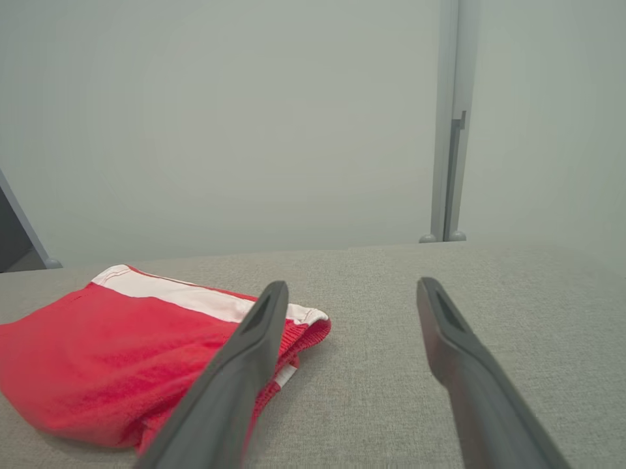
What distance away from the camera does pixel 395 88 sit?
2.031ft

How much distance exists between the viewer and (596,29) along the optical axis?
1.752 feet

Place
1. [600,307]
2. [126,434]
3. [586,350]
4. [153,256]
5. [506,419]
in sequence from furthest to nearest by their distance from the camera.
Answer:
[153,256] > [600,307] > [586,350] > [126,434] > [506,419]

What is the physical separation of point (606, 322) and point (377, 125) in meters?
0.512

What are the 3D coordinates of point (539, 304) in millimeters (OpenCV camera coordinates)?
(220, 67, 284)

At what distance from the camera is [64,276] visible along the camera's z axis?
475 mm

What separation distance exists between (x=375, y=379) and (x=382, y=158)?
1.724 feet

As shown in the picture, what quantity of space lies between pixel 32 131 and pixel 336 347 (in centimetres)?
81.8

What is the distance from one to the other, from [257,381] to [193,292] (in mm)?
264

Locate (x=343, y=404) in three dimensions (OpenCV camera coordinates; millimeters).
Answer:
(21, 119, 213)

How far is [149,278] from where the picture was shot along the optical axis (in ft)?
1.265

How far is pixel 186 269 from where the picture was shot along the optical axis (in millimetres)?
439

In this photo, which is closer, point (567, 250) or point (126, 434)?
point (126, 434)

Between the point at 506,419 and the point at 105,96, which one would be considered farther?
the point at 105,96

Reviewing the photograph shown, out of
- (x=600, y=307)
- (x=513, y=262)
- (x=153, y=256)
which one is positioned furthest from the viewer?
(x=153, y=256)

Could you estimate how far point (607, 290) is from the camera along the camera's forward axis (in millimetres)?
292

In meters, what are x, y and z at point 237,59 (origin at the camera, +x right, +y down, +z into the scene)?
(-0.136, -0.320, 0.630)

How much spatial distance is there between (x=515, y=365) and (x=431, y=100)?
53.9 centimetres

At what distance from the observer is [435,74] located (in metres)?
0.601

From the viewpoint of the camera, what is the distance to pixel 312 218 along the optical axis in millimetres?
740

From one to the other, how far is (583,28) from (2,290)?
1.009m

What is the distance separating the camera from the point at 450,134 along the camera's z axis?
0.639 meters

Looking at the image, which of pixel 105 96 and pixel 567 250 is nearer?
pixel 567 250
